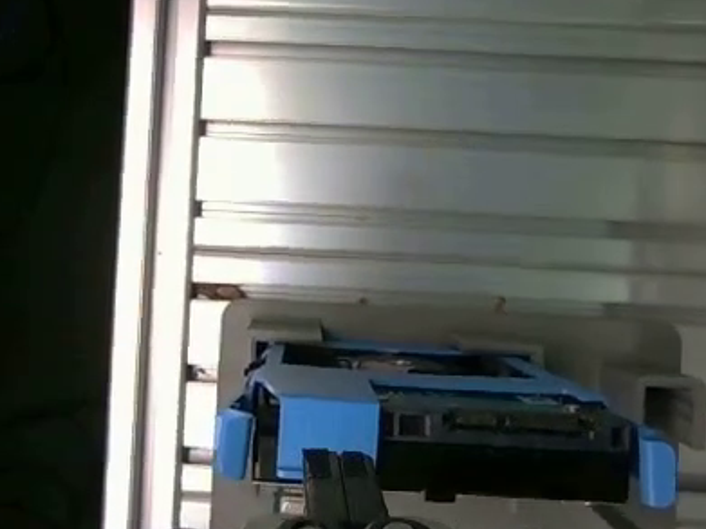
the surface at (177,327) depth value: 344 millimetres
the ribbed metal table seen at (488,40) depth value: 351 millimetres
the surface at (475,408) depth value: 201 millimetres
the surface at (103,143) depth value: 1150 millimetres
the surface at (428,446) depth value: 196 millimetres
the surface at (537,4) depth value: 352 millimetres
